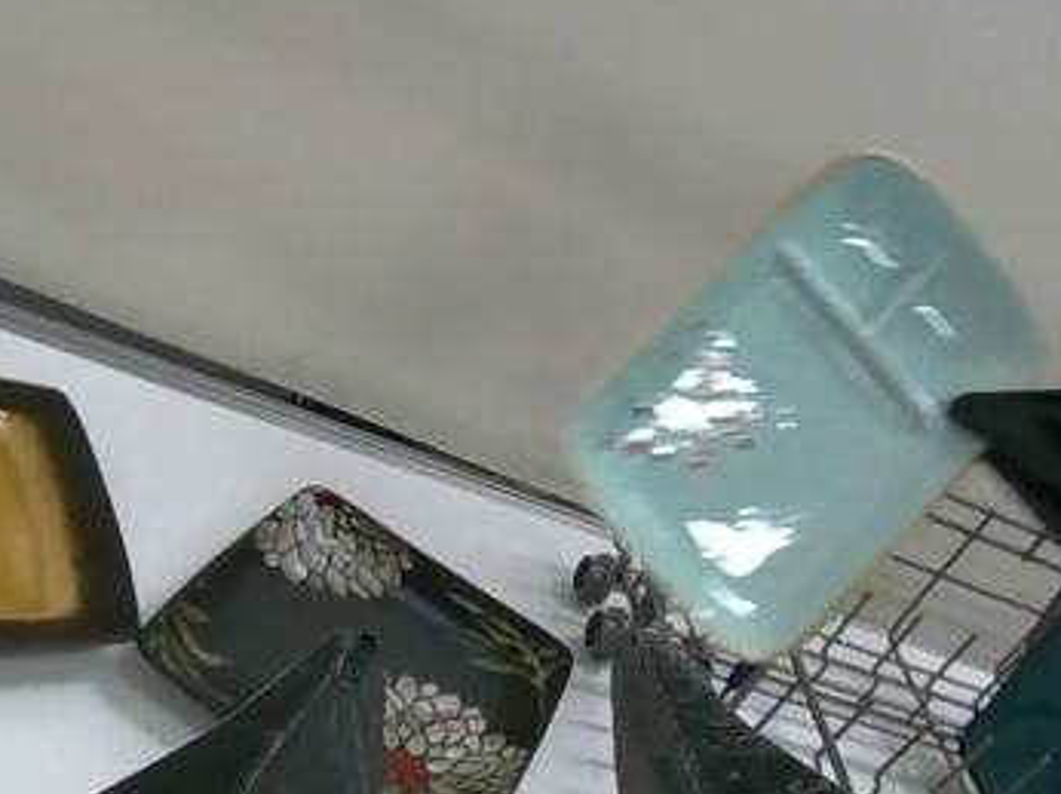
Getting the flowered plate at column 479, row 672 to the teal plate at column 758, row 455 means moving it which way on screen, right or left?
Answer: right
width of the teal plate at column 758, row 455 less than 6 cm?
Answer: no
On the screen, to get to the flowered plate at column 479, row 672, which vertical direction does the teal plate at column 758, row 455 need to take?
Answer: down
